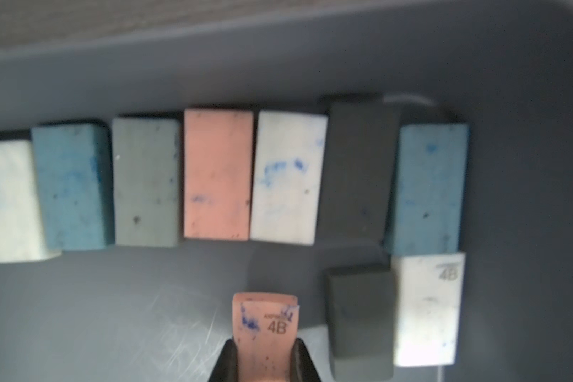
Input: If the arms must not cross, with one working from the image's left and the other from its right, which object goes to the right arm, the white eraser at (429, 275) or the pink eraser at (218, 131)?
Output: the white eraser
Input: If I crop a thin strip at a time from the right side, which of the dark grey eraser at (360, 287) or the blue eraser at (71, 148) stays in the picture longer?
Output: the blue eraser
Input: With the origin at the blue eraser at (71, 148) and x increasing to the right in the image, is the pink eraser at (218, 131)'s x coordinate positive or negative?
Output: positive
Input: Suppose the white eraser at (429, 275) and a cup placed at the exact middle of the image trade positions. Which way does the cup travel, right or left?
Output: right
